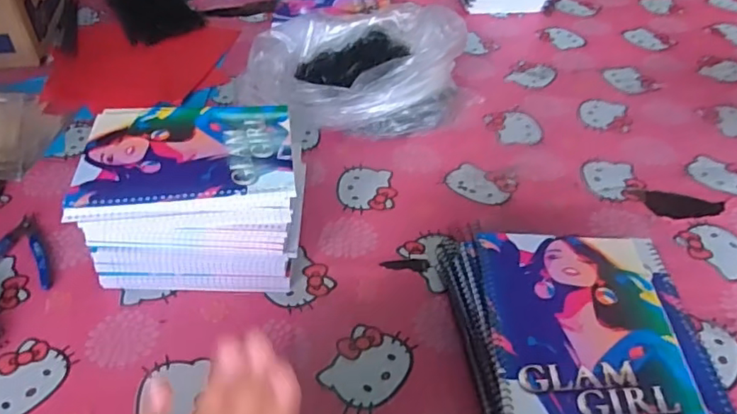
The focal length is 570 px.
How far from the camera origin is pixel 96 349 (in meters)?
0.54

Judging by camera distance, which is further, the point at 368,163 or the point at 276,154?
the point at 368,163

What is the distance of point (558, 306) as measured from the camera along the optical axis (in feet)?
1.66

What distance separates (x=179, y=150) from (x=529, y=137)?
20.18 inches

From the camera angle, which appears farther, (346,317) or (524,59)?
(524,59)

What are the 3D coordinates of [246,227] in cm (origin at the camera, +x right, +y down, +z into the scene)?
(-11.9, 2.0, 54.7)

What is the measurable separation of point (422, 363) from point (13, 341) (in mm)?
396

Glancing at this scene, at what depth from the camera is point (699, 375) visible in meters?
0.46

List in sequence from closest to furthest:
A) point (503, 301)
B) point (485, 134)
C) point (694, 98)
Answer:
point (503, 301)
point (485, 134)
point (694, 98)

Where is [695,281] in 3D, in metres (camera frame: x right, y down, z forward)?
(0.349, 0.078, 0.643)

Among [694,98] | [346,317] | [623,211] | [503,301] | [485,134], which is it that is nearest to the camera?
[503,301]

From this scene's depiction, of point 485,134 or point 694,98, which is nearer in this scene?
point 485,134

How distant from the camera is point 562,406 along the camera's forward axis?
1.436 feet

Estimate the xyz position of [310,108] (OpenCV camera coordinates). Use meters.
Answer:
(-0.080, -0.136, 0.772)

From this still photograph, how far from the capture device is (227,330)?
0.56 m

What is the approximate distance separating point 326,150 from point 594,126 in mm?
401

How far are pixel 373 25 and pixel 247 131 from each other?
405mm

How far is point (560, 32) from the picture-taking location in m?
1.08

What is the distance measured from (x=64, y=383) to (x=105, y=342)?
0.164ft

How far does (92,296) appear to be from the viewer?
1.923ft

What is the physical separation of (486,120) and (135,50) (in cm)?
61.0

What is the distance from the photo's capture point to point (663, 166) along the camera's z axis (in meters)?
0.80

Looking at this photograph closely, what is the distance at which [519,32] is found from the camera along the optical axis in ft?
3.57
